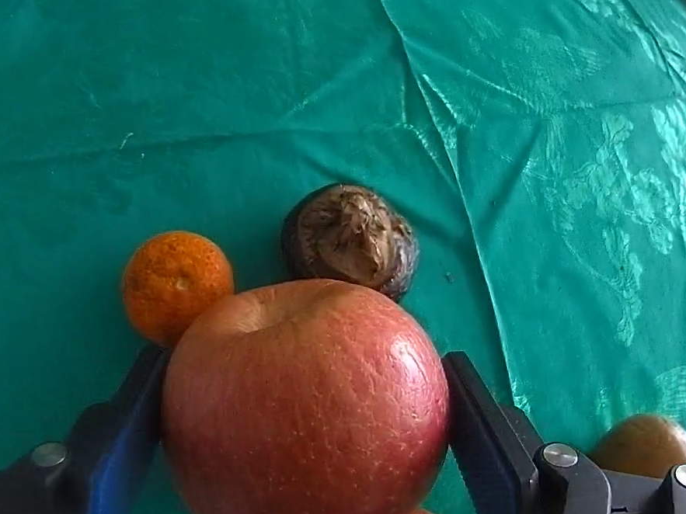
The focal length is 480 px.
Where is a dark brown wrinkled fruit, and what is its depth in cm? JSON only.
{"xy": [349, 249], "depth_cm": 13.2}
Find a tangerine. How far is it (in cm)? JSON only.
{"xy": [175, 285], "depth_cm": 12.0}
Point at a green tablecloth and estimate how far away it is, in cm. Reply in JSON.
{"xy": [151, 70], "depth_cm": 16.2}
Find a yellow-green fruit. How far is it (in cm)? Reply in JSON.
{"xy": [645, 446], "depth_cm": 12.8}
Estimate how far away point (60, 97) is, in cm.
15.1
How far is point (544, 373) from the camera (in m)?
0.162
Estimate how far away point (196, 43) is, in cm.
16.9
